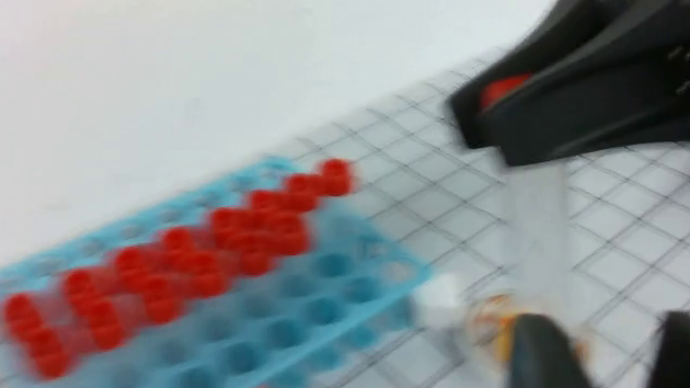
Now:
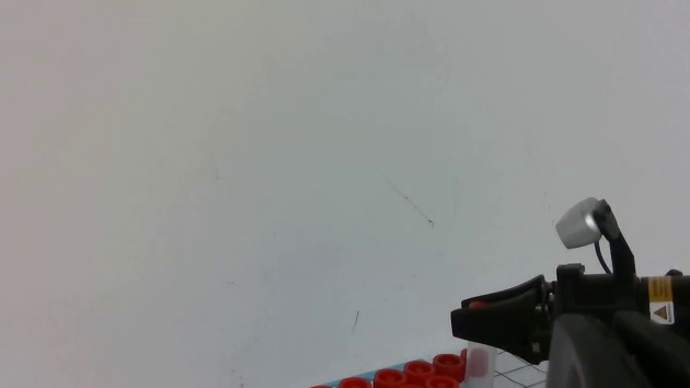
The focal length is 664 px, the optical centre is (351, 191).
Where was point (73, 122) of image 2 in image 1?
out of view
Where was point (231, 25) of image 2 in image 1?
out of view
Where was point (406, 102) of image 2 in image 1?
out of view
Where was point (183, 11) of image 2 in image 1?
out of view
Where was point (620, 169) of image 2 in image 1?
out of view
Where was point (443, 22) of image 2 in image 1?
out of view
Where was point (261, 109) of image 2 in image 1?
out of view
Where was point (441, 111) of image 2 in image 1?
out of view
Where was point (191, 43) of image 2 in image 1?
out of view
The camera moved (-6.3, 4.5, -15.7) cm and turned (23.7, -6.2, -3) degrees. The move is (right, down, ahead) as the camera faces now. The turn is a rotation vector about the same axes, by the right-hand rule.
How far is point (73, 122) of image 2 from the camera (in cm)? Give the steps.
Same point in image 1: out of view, so can't triangulate
Estimated depth ≈ 58.9 cm
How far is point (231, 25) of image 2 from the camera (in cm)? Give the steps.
Same point in image 1: out of view, so can't triangulate
Estimated depth ≈ 64.2 cm
